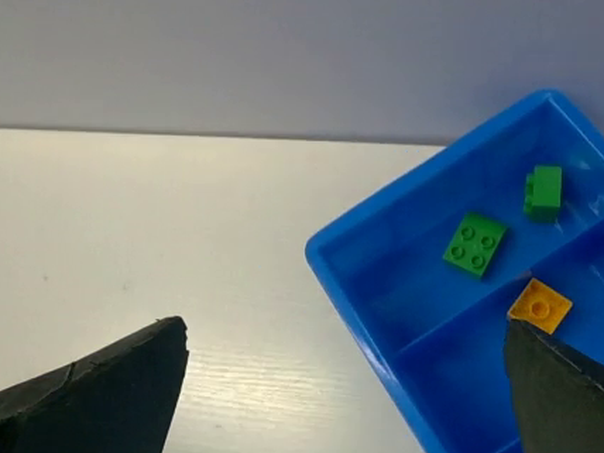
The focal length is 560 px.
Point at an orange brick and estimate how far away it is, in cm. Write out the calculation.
Position in the image: (539, 305)
Endpoints: (519, 295), (560, 322)
Apparent span = √((560 − 519)² + (322 − 295)²) = 49 px
Real span ≈ 3.3 cm
Distance from the camera = focal length × real span / apparent span = 560 × 3.3 / 49 = 37.7 cm
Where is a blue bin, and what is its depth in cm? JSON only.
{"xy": [429, 170], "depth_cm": 36.3}
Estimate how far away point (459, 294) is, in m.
0.416
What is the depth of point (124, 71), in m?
0.427
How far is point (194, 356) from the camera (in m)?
0.444
